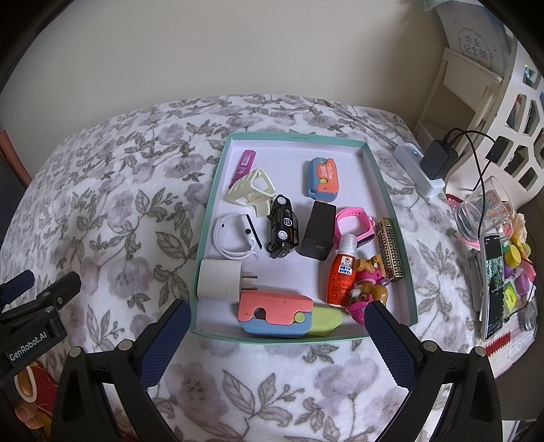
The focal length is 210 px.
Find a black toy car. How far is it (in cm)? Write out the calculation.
Position in the image: (284, 226)
Opposite edges: (281, 257), (285, 196)
Size in the image = sqrt((285 - 281)^2 + (257 - 196)^2) = 61 px
True size: about 6.8 cm
Distance from the camera = focal length * true size / size in the image = 210 * 6.8 / 61 = 23.4 cm
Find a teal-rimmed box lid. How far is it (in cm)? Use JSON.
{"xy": [299, 135], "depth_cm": 30.5}
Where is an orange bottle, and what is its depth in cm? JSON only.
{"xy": [342, 272], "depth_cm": 19.7}
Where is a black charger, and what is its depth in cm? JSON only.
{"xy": [316, 235], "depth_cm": 20.1}
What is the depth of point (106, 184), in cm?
29.3
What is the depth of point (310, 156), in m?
0.32
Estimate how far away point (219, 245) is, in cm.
22.1
